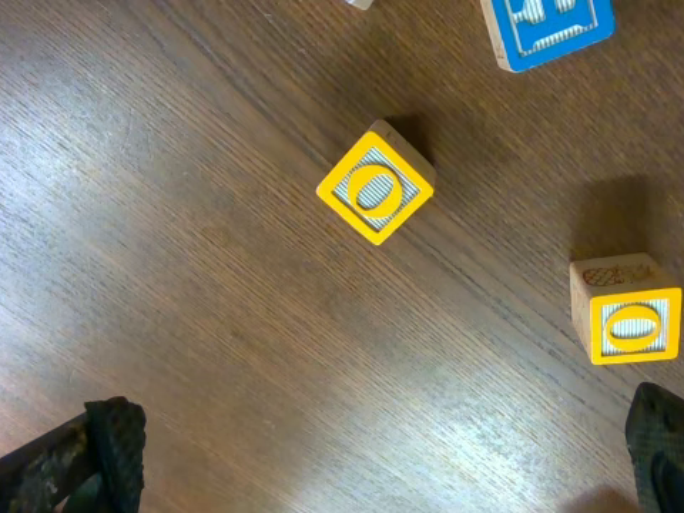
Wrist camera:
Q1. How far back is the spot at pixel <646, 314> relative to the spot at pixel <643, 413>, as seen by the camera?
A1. 7.9 centimetres

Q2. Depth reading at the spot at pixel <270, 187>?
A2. 19.9 centimetres

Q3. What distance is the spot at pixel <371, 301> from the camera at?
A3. 21.2 centimetres

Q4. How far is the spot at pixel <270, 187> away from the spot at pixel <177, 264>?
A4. 6.3 centimetres

